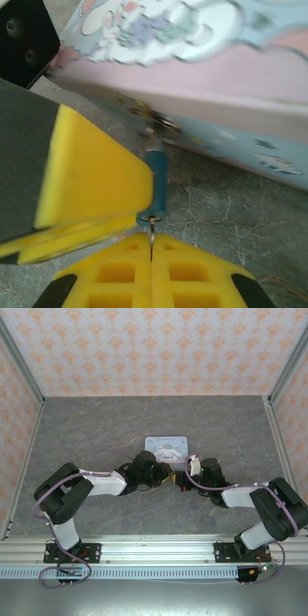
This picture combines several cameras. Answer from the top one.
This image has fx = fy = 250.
Q1. From the camera, how far is the padlock near (x=156, y=180) in cm?
A1. 9.3

Q2. Depth to the thin key near (x=151, y=239), please. In cm, please.
A2. 8.6

Q3. Which is the more distant of point (x=259, y=228) and point (x=190, y=262)?
A3. point (x=259, y=228)

Q4. Please report the distance between the lens and point (x=37, y=119). In cm, please.
A4. 7.1

Q5. From this vantage point, how far off is point (x=49, y=99) in cm?
A5. 7.3

Q6. Point (x=273, y=181) or point (x=89, y=158): which one is farther away from the camera?
A6. point (x=273, y=181)

